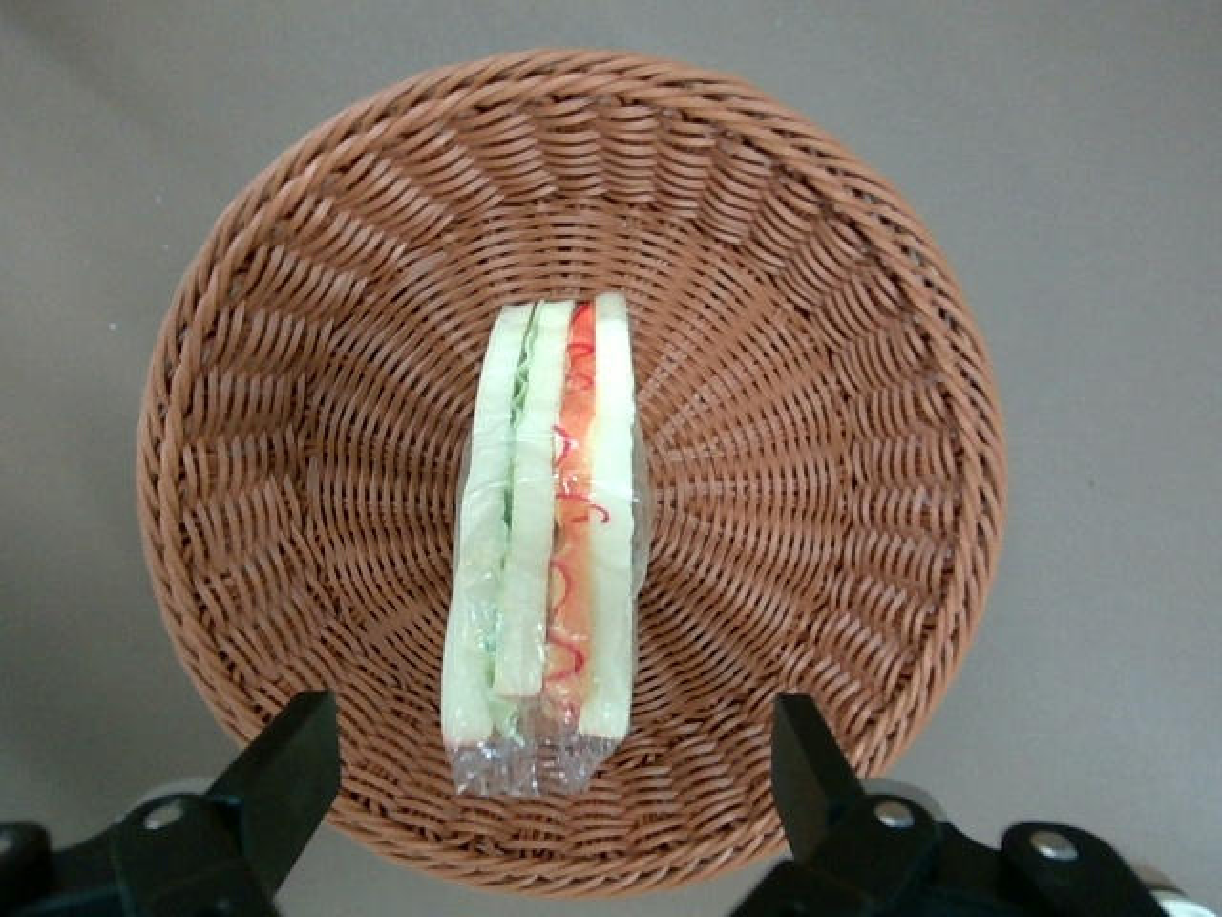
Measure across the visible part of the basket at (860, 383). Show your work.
Real span ≈ 28.9 cm
Edges: (244, 190), (899, 752)
Span in the image = √((899 − 244)² + (752 − 190)²) = 863 px
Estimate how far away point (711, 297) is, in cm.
28.0
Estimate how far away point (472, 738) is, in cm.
18.2
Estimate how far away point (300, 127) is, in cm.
27.8
